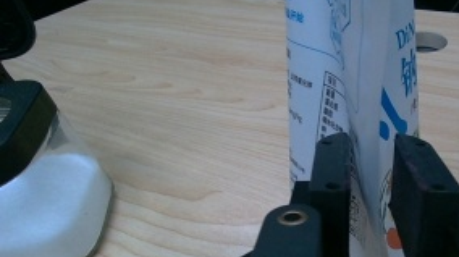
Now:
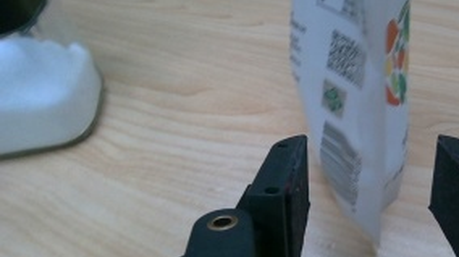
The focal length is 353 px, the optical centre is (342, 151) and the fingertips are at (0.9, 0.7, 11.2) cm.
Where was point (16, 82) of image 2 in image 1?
[20, 216]
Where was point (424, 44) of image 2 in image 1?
[441, 123]
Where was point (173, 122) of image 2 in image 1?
[178, 235]
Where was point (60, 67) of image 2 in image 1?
[65, 191]
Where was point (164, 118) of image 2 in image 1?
[169, 231]
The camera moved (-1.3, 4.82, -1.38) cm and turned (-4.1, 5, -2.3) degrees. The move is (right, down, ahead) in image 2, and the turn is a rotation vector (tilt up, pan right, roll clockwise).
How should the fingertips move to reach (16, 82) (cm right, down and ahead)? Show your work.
Same point in image 1: (20, 216)
Lens distortion: small
With the camera's turn undone = (20, 216) rotated by (4.1, -5, 2.3) degrees = (-40, 180)
Disparity in y = 180 − 82 = 98 px
Pixels from centre = 180 − 151 = 29 px
Depth = (focal length × move down − pixels from centre × move ahead) / disparity = (353 × 4.82 − 29 × (-1.38)) / 98 = (1701.46 − (-40.02)) / 98 = 1741.48 / 98 = 17.8 cm
Right of the camera ≈ -16.6 cm
Down from the camera ≈ -3.5 cm
From the fingertips = (right, down, depth) − fingertips = (-16.6, -3.5, 17.8) − (0.9, 0.7, 11.2) = (-17.5, -4.2, 6.6) cm
Between the fingers? no
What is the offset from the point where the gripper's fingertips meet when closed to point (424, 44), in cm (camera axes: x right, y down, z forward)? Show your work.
Same point in image 1: (441, 123)
Lens distortion: small
With the camera's turn undone = (441, 123) rotated by (4.1, -5, 2.3) degrees = (411, 102)
Disparity in y = 102 − 44 = 58 px
Pixels from centre = 102 − 151 = -49 px
Depth = (focal length × move down − pixels from centre × move ahead) / disparity = (353 × 4.82 − (-49) × (-1.38)) / 58 = (1701.46 − 67.62) / 58 = 1633.84 / 58 = 28.2 cm
Right of the camera = (x − centre x) × depth / focal length = (424 − 342) × 28.2 / 353 = 6.6 cm
Down from the camera = (y − centre y) × depth / focal length = (44 − 151) × 28.2 / 353 = -8.5 cm
From the fingertips = (right, down, depth) − fingertips = (6.6, -8.5, 28.2) − (0.9, 0.7, 11.2) = (5.7, -9.2, 17.0) cm
Between the fingers? no
